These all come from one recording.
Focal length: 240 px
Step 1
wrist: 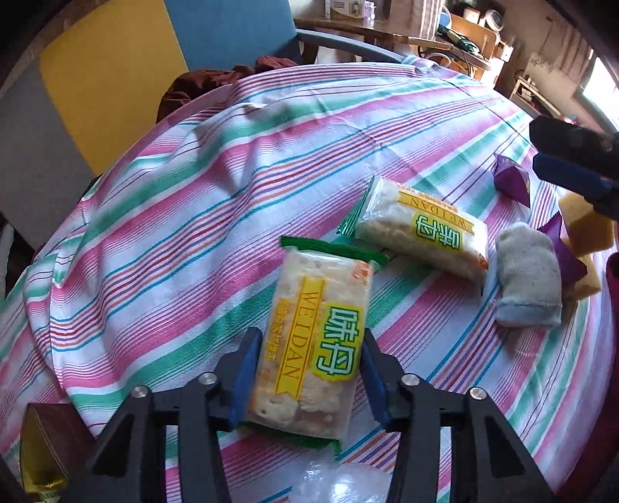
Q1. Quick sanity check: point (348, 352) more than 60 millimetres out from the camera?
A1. yes

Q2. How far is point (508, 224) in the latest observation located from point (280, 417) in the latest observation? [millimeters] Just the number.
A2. 242

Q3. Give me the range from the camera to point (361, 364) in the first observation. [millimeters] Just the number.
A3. 98

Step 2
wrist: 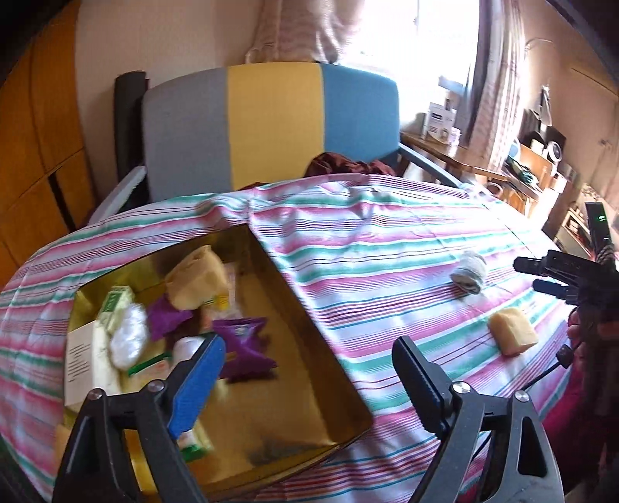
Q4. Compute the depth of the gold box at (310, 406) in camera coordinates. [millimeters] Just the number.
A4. 195

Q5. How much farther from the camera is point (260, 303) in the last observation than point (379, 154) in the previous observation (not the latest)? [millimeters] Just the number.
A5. 88

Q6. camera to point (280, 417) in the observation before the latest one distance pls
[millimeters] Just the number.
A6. 88

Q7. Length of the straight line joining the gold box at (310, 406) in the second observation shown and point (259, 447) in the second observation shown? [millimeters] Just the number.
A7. 62

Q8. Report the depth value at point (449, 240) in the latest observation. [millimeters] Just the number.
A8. 407

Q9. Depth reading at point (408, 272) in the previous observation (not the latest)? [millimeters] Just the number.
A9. 145

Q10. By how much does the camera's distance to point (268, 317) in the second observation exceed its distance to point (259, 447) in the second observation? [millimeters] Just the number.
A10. 100

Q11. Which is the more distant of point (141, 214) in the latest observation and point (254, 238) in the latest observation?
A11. point (141, 214) in the latest observation

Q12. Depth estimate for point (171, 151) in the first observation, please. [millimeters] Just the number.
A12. 179

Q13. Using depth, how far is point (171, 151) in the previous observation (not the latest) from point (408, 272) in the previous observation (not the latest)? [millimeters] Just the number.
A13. 230

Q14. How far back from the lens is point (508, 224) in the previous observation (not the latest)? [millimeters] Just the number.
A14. 163

